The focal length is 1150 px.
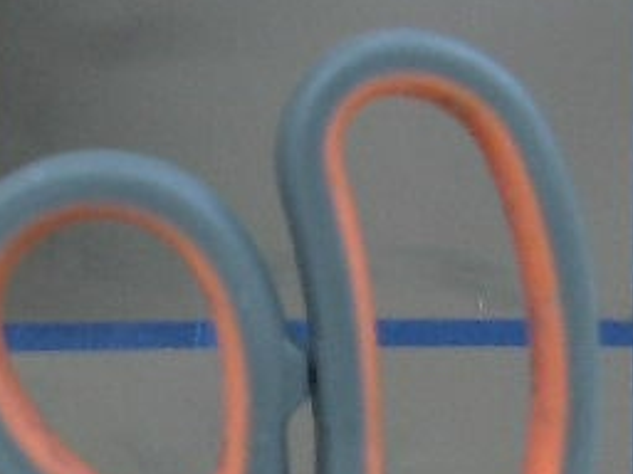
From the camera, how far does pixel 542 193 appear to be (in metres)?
0.231

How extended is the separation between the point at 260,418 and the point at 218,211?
0.085ft

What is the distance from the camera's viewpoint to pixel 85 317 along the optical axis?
38.6 centimetres

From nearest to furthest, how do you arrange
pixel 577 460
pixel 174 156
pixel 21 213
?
pixel 21 213, pixel 577 460, pixel 174 156

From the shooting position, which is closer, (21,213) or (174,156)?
(21,213)

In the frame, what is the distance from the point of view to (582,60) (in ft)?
1.376

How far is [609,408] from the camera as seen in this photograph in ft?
1.370

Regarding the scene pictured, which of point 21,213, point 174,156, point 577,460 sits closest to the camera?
point 21,213

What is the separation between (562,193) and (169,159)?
19.0 cm

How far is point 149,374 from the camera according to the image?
38.9 centimetres

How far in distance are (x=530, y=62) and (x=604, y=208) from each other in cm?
5.8

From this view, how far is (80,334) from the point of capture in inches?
15.18

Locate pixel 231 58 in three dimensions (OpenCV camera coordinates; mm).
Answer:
(-29, -61, 398)

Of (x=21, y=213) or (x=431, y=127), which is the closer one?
(x=21, y=213)

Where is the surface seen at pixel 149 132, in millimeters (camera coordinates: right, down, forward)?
(-57, -36, 392)

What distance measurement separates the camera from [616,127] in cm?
42.1

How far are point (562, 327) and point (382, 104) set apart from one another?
21.8 cm

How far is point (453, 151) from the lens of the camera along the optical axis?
410mm

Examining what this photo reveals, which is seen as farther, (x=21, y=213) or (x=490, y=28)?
(x=490, y=28)

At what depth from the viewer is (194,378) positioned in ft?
1.285

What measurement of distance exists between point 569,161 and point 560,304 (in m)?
0.223

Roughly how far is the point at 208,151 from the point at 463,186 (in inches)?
3.54

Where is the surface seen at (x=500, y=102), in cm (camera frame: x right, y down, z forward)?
(3.3, -2.4, 21.7)
